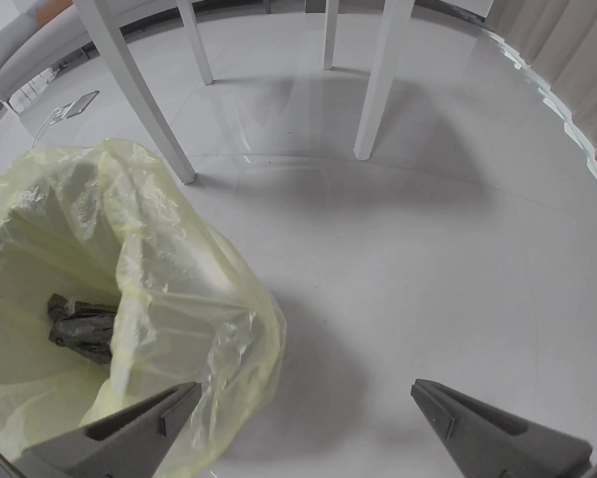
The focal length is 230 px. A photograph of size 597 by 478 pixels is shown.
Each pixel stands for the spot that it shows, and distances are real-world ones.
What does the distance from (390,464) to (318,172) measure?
0.476m

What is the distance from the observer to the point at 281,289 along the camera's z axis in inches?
12.68

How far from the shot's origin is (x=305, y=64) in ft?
1.949

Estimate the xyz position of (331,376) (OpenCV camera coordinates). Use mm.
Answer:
(43, 181, 269)

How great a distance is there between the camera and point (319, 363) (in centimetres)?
27.7

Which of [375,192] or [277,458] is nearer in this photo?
[277,458]

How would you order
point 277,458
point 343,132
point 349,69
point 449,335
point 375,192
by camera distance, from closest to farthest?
point 277,458, point 449,335, point 375,192, point 343,132, point 349,69

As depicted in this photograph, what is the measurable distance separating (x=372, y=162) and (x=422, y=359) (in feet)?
1.137

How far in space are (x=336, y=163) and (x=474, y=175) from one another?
30.2 cm

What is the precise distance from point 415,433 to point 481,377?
137mm

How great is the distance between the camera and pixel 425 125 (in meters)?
0.475

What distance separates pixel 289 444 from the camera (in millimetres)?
230

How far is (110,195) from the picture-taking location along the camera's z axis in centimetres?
9.7

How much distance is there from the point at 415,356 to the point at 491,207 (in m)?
0.339

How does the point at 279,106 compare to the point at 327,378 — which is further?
the point at 279,106

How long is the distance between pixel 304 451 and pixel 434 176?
51.0cm

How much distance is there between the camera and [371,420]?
240 millimetres

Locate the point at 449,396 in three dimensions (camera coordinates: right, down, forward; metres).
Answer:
(0.055, 0.055, 0.062)

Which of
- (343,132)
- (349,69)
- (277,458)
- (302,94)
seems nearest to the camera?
(277,458)

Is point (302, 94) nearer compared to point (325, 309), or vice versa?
point (325, 309)

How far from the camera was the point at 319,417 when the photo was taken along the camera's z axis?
24.6 centimetres

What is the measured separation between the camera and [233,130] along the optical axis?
1.546 ft

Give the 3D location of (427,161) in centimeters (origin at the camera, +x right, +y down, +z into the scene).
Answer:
(25.8, -16.2, 42.3)
